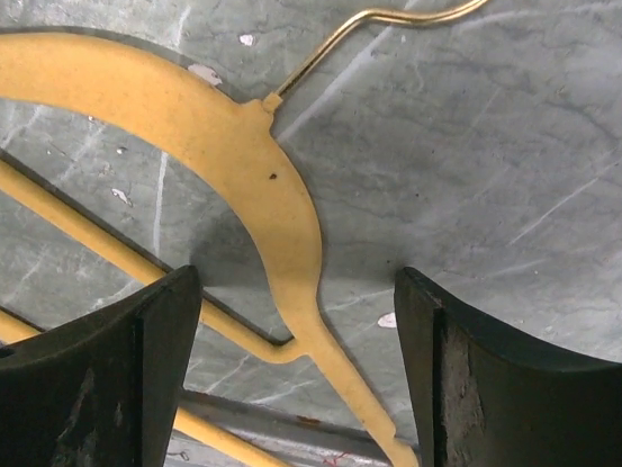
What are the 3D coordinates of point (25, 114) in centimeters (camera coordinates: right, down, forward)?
(-7.8, -3.2, 11.9)

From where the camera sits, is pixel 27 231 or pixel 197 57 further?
pixel 27 231

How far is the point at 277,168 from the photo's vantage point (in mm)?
124

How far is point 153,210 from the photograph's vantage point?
13.7 cm

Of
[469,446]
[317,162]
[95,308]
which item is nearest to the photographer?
[469,446]

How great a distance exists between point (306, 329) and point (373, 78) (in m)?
0.093

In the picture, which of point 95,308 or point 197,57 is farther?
point 95,308

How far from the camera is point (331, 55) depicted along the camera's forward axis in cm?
10.8

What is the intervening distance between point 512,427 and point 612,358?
150 mm

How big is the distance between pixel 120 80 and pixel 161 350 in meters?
0.068

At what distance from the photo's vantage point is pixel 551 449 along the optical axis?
0.185ft

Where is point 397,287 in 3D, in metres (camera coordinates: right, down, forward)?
(0.027, 0.017, 0.141)

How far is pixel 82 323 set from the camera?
95 mm

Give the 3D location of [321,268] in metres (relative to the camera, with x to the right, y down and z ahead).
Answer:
(0.003, 0.012, 0.150)

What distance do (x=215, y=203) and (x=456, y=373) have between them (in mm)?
84

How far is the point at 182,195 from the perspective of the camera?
0.133 meters

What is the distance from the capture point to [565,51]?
0.106 m

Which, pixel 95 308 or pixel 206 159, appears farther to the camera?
pixel 95 308

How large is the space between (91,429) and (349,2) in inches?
4.03

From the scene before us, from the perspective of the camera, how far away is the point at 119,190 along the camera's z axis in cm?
13.3

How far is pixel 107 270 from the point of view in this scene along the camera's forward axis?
0.500 ft

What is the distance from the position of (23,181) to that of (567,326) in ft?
0.631

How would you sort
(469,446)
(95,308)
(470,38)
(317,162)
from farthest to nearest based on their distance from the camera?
(95,308) > (317,162) > (470,38) > (469,446)
